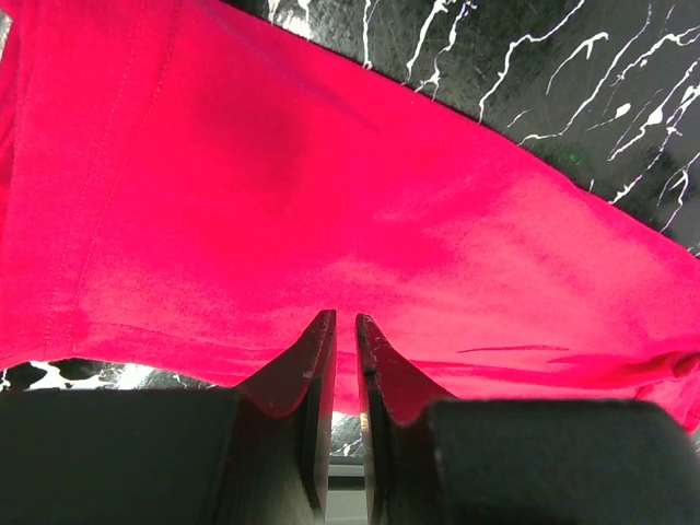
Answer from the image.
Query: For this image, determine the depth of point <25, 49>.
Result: 10.5 centimetres
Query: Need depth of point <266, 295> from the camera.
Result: 17.9 centimetres
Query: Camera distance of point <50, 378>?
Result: 17.9 centimetres
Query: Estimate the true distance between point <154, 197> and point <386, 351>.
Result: 9.2 centimetres
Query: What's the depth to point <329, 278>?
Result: 18.5 centimetres
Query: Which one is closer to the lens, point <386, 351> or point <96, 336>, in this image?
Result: Point <386, 351>
